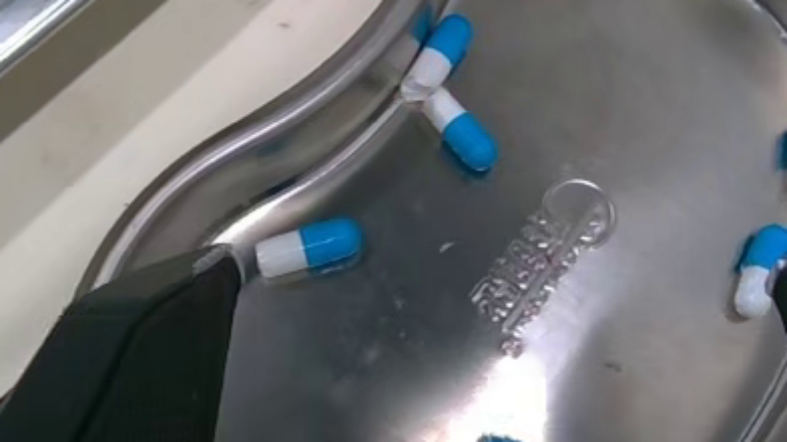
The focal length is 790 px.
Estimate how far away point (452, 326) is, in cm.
15.7
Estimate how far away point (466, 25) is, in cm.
16.6
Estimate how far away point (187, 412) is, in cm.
8.1
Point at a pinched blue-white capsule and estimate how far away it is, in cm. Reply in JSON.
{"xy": [442, 53], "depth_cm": 16.2}
